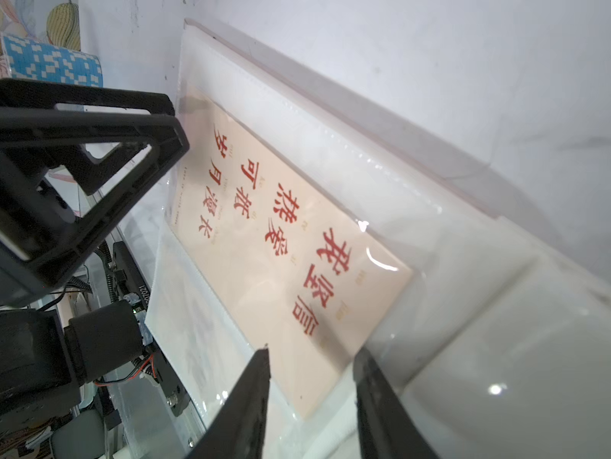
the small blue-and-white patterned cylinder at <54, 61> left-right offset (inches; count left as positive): +9.3
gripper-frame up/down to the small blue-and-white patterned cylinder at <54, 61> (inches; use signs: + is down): -4.1
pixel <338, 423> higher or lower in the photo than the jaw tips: lower
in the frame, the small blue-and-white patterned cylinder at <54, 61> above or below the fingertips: above
